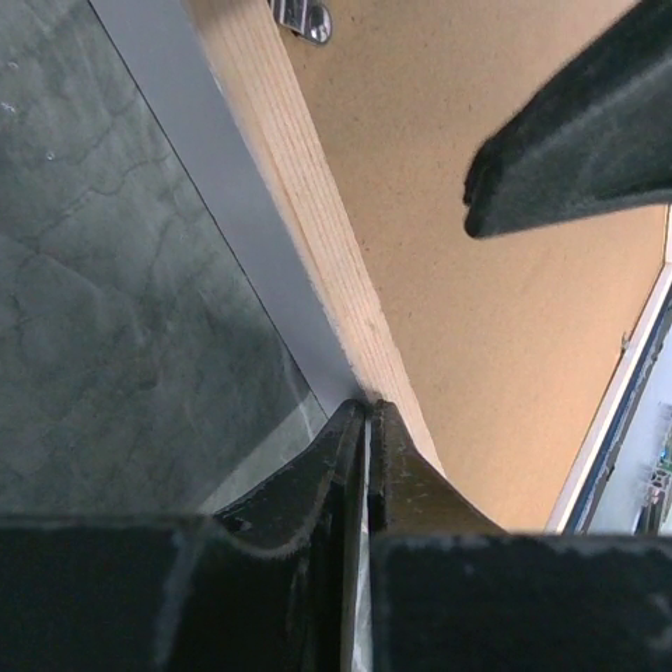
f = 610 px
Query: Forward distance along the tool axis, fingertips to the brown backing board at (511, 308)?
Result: Roughly 0.071 m
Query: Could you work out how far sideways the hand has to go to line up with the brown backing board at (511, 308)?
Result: 0.049 m right
